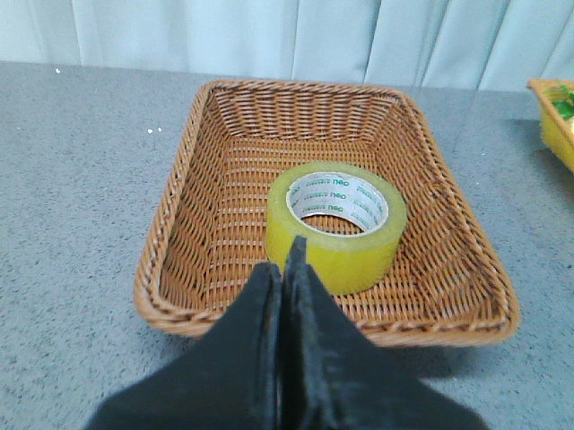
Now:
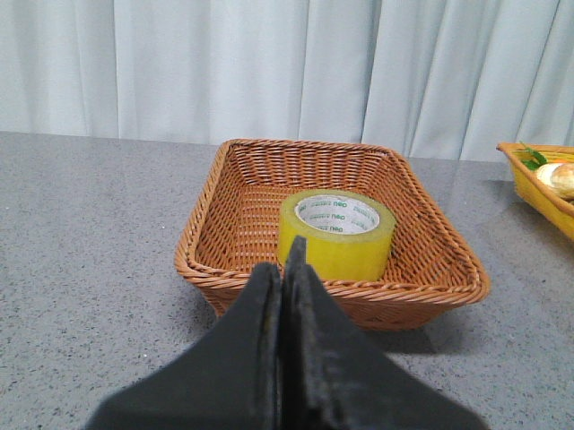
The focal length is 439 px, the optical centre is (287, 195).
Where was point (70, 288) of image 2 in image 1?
[21, 295]
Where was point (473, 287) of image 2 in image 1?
[501, 320]
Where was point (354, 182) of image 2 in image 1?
[358, 132]
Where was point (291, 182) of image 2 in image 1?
[284, 133]
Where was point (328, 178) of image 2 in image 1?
[327, 128]
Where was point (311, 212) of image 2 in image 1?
[306, 192]
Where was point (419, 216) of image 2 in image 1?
[434, 196]
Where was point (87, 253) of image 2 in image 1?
[42, 241]
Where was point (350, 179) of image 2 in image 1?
[353, 129]
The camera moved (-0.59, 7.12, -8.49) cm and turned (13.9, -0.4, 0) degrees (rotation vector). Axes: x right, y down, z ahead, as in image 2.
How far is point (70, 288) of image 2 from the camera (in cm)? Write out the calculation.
Match in image 1: (21, 295)
Lens distortion: small
Without the rotation = (21, 295) rotated by (-13.9, 0.4, 0) degrees = (1, 415)
Disparity in y = 415 - 288 = 127 px
Pixels from centre = 415 - 195 = 220 px
Depth = (focal length × move down - pixels from centre × move ahead) / disparity = (439 × 7.12 - 220 × (-8.49)) / 127 = (3125.68 - (-1867.8)) / 127 = 4993.48 / 127 = 39.3 cm
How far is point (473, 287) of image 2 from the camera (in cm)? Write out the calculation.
Match in image 1: (501, 320)
Lens distortion: small
Without the rotation = (501, 320) rotated by (-13.9, 0.4, 0) degrees = (528, 447)
Disparity in y = 447 - 287 = 160 px
Pixels from centre = 447 - 195 = 252 px
Depth = (focal length × move down - pixels from centre × move ahead) / disparity = (439 × 7.12 - 252 × (-8.49)) / 160 = (3125.68 - (-2139.48)) / 160 = 5265.16 / 160 = 32.9 cm
